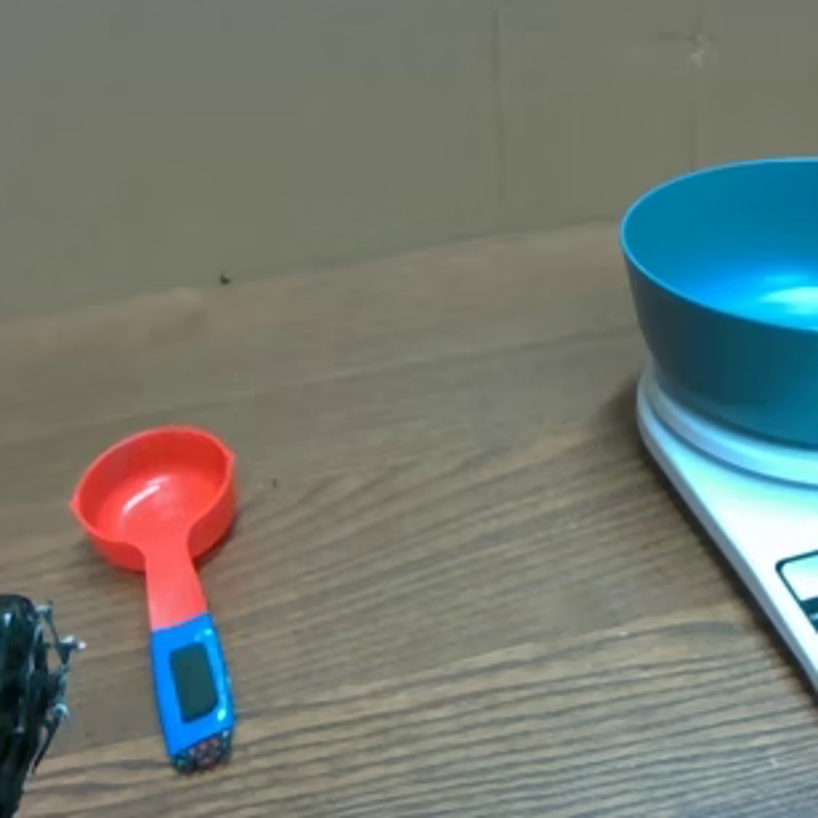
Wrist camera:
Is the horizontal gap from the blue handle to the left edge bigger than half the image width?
no
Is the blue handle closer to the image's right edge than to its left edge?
no
